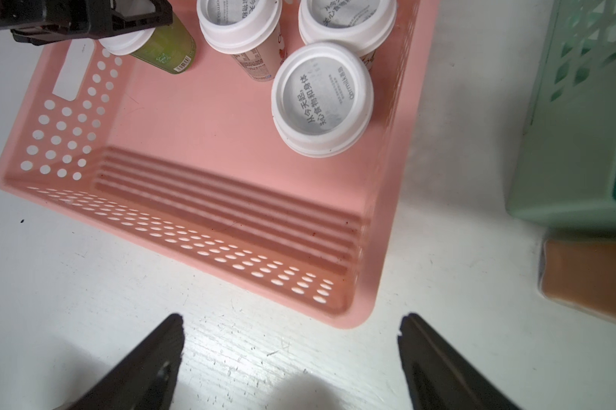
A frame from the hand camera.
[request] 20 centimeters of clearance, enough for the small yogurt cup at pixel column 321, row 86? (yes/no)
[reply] Yes
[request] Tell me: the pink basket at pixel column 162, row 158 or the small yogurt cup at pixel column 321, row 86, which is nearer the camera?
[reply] The small yogurt cup is closest.
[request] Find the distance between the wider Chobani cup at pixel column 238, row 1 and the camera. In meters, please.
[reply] Roughly 0.210 meters from the viewpoint.
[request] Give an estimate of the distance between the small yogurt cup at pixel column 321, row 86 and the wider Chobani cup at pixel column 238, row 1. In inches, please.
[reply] Roughly 4.2 inches.
